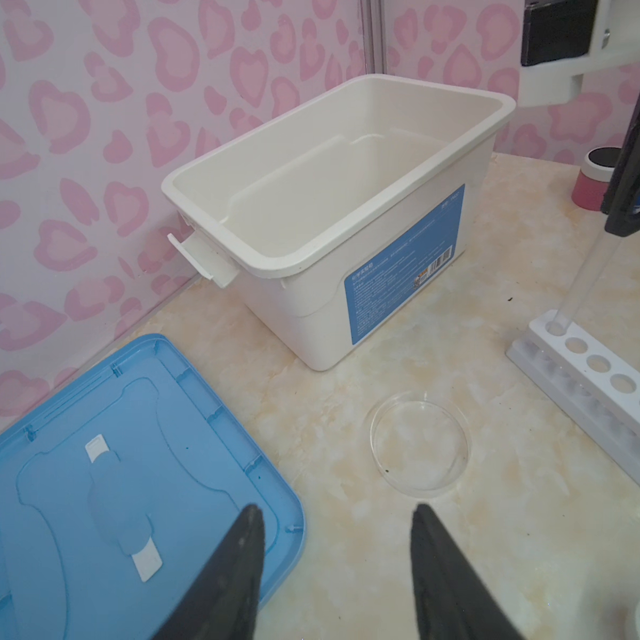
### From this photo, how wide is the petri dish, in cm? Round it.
~9 centimeters

